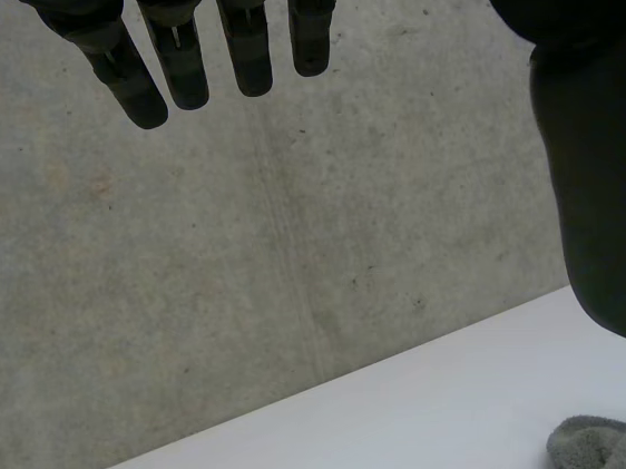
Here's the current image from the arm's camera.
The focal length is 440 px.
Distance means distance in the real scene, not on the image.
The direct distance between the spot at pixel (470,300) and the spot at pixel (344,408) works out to 35.5 centimeters.
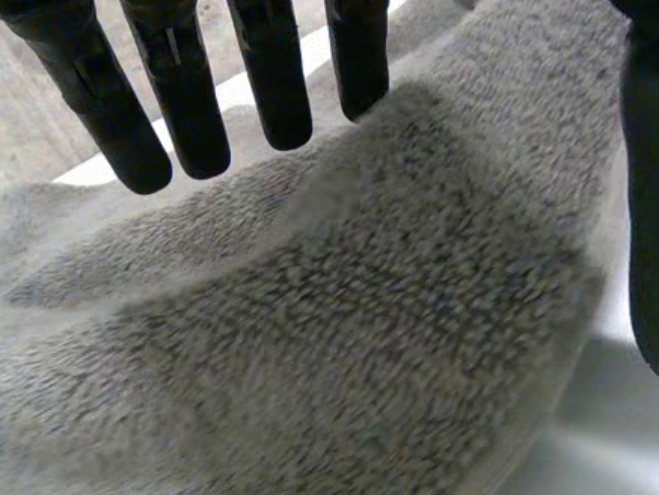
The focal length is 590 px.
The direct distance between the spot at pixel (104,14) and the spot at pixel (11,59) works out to 10.2 centimeters.
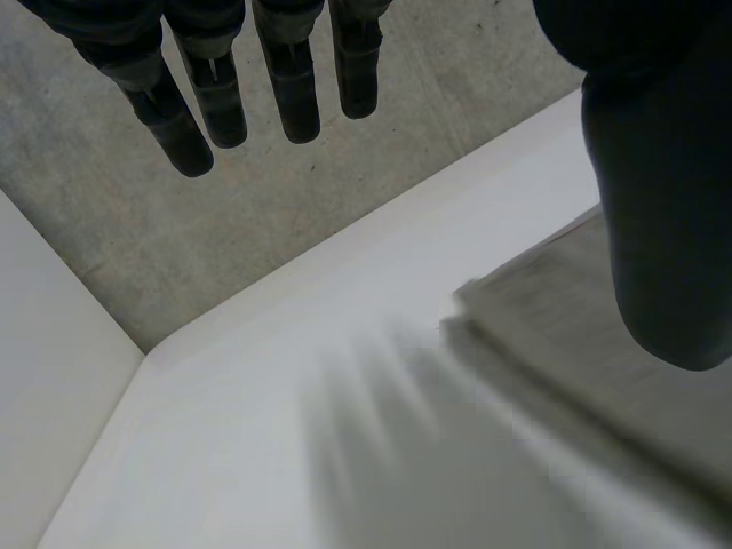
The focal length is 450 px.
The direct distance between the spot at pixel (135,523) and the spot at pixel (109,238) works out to 44.4 centimeters.
